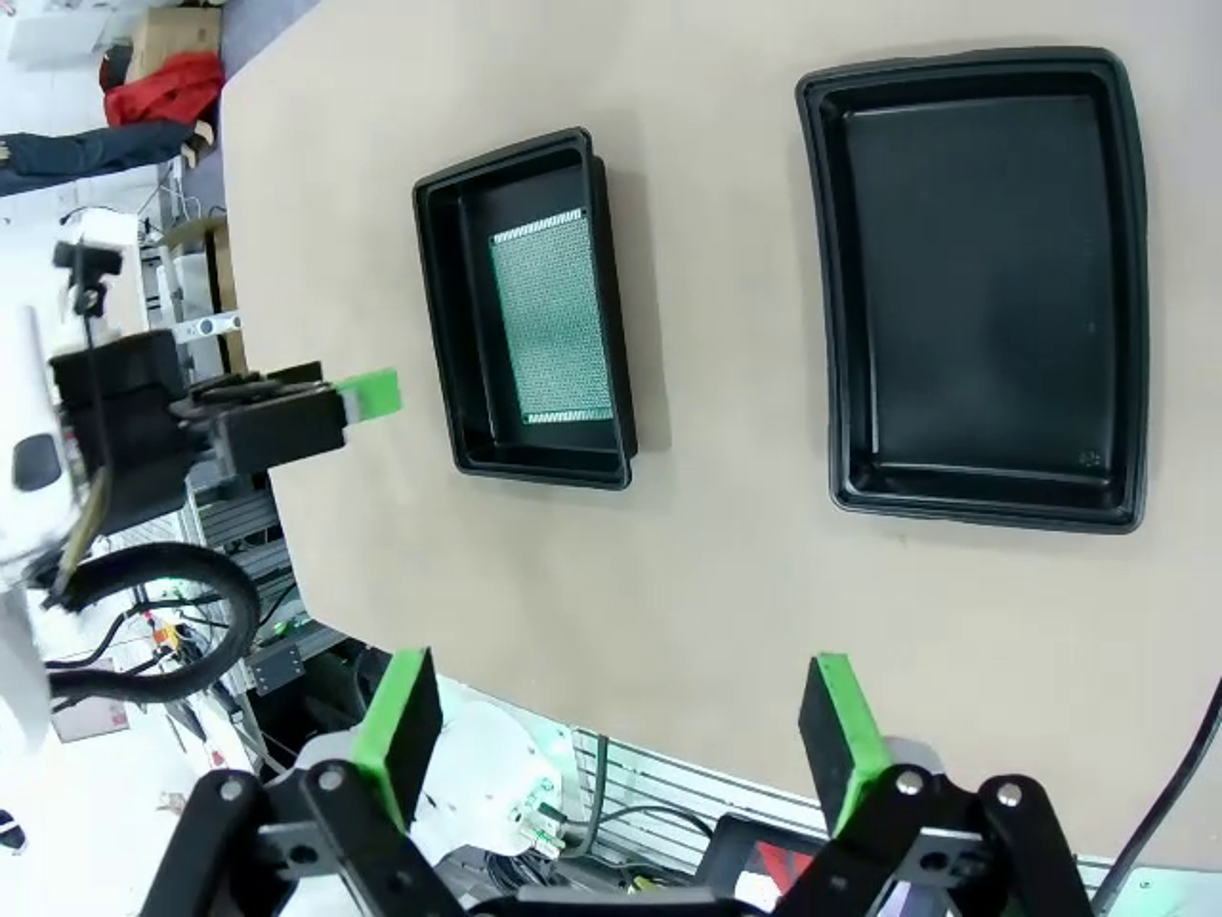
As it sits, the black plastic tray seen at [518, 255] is 31 mm tall.
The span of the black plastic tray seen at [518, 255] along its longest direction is 190 mm.
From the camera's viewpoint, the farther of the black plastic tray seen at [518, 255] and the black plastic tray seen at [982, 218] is the black plastic tray seen at [518, 255].
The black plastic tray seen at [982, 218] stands 29 mm high.
